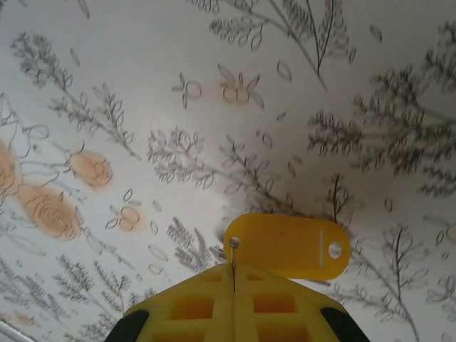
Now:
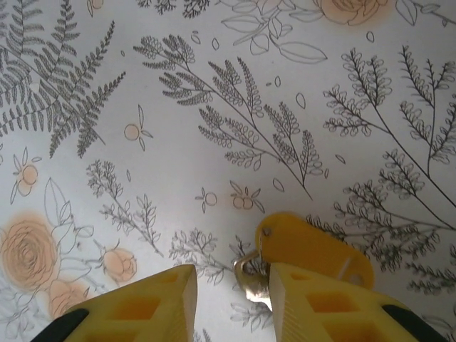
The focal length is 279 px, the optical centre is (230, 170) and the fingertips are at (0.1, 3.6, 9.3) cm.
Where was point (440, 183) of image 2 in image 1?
out of view
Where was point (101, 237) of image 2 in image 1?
[60, 139]
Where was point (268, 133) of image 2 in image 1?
out of view
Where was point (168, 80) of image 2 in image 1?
out of view
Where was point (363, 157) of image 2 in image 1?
[409, 30]
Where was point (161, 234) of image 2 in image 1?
[134, 135]
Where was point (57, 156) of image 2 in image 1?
out of view
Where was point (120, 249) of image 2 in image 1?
[88, 152]
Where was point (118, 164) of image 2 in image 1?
[56, 40]
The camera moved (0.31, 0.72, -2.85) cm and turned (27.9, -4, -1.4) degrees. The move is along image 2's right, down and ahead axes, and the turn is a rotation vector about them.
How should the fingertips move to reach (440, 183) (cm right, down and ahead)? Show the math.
Match in image 1: out of view, so can't triangulate
Estimated depth ≈ 10.4 cm
Right of the camera ≈ 8.0 cm
Down from the camera ≈ 0.5 cm
From the fingertips = (right, down, depth) - fingertips = (8.0, 0.5, 10.4) - (0.1, 3.6, 9.3) = (7.9, -3.1, 1.1) cm
If I closed now, would that point be between the fingertips? no
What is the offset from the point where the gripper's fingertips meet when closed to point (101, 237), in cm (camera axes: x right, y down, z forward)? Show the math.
Match in image 1: (60, 139)
Lens distortion: small
Without the rotation = (60, 139) rotated by (-27.9, 4, 1.4) degrees = (75, 274)
Shift in y = 274 - 237 = 37 px
Pixels from centre = 274 - 170 = 104 px
Depth = (focal length × move down - pixels from centre × move ahead) / shift = (279 × 0.72 - 104 × (-2.85)) / 37 = (200.88 - (-296.4)) / 37 = 497.28 / 37 = 13.4 cm
Right of the camera = (x - centre x) × depth / focal length = (101 - 230) × 13.4 / 279 = -6.2 cm
Down from the camera = (y - centre y) × depth / focal length = (237 - 170) × 13.4 / 279 = 3.2 cm
From the fingertips = (right, down, depth) - fingertips = (-6.2, 3.2, 13.4) - (0.1, 3.6, 9.3) = (-6.3, -0.4, 4.1) cm
If I closed now, would that point be between the fingertips? no
